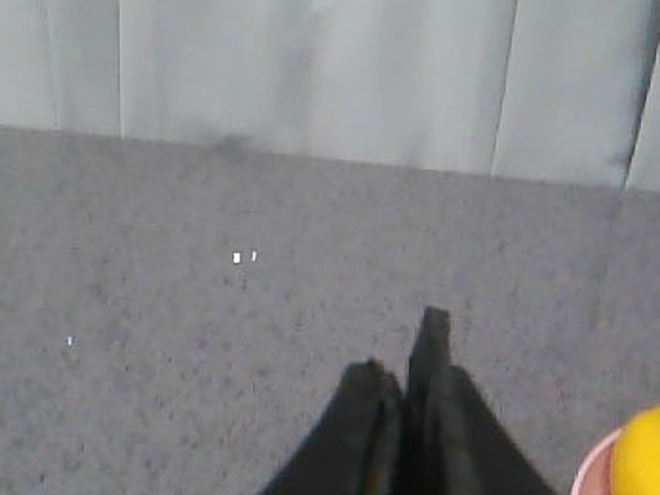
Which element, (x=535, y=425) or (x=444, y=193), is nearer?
(x=535, y=425)

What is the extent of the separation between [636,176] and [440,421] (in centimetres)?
72.2

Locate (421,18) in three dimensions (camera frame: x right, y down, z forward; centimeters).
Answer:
(7.2, -18.2, 73.1)

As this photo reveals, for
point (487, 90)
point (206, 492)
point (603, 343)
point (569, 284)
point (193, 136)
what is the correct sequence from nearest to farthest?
point (206, 492), point (603, 343), point (569, 284), point (487, 90), point (193, 136)

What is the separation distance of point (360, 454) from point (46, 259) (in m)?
0.58

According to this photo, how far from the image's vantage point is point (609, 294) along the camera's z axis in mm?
634

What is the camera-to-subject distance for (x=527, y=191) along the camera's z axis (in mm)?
769

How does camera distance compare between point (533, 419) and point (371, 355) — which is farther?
point (371, 355)

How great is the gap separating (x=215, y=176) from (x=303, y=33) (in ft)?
0.44

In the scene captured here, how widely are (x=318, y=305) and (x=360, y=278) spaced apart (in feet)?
0.14

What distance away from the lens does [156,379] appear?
53.6cm

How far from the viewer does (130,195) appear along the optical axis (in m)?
0.73

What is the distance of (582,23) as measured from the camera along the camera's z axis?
2.343 ft

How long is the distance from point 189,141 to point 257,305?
0.838 ft

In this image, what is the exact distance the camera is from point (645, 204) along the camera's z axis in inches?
29.90

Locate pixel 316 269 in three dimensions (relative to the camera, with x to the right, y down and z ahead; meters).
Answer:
(-0.009, 0.015, 0.646)

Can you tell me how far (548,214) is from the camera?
0.73 meters

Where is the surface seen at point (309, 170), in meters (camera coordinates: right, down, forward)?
(-0.017, -0.065, 0.784)

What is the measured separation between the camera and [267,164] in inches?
30.97

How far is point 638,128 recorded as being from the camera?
0.76m

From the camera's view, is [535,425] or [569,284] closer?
[535,425]

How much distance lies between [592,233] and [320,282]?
8.97 inches

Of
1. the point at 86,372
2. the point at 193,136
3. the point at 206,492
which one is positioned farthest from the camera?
the point at 193,136
